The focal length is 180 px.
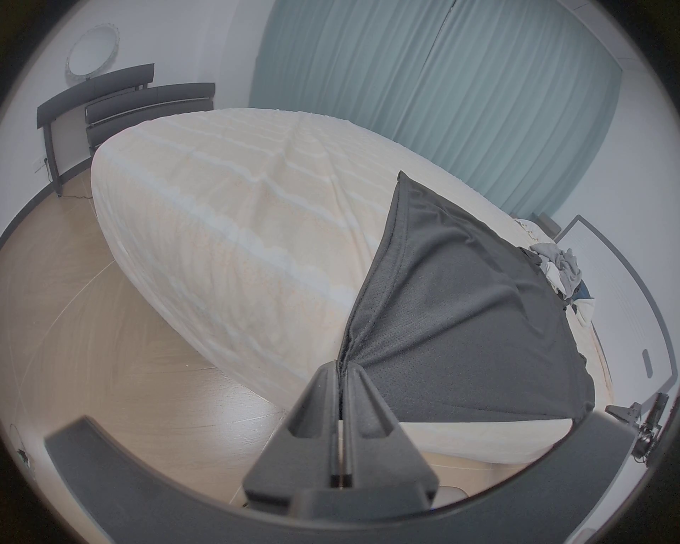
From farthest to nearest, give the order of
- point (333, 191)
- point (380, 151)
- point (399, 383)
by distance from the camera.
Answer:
point (380, 151) > point (333, 191) > point (399, 383)

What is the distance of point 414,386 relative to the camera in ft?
0.373

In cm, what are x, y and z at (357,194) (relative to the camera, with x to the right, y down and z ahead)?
(2.3, -10.2, 23.1)

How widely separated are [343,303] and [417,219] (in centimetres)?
16.3

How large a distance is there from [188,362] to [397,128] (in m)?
1.931

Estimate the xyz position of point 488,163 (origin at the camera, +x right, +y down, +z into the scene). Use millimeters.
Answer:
(1263, -919, 1142)

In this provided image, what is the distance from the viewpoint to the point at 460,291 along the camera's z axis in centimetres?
16.7

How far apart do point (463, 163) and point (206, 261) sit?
185.4 cm

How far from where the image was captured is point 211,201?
14.0 centimetres

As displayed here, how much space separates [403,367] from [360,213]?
16.0 centimetres

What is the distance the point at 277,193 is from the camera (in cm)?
17.6

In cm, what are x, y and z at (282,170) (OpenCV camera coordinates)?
(-7.3, -12.9, 21.0)

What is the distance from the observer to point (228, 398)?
1.139 ft

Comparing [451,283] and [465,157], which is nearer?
[451,283]

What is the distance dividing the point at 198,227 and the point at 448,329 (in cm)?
22.5

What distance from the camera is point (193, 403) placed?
30.4 cm

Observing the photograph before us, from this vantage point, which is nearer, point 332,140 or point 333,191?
point 333,191

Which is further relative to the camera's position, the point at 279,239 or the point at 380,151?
the point at 380,151

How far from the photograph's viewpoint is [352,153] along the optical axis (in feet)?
1.244

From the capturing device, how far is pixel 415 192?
0.918 feet

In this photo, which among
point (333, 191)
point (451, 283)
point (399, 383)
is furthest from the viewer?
point (333, 191)

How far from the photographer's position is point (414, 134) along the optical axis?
1262 mm

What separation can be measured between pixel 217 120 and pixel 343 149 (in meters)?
0.312
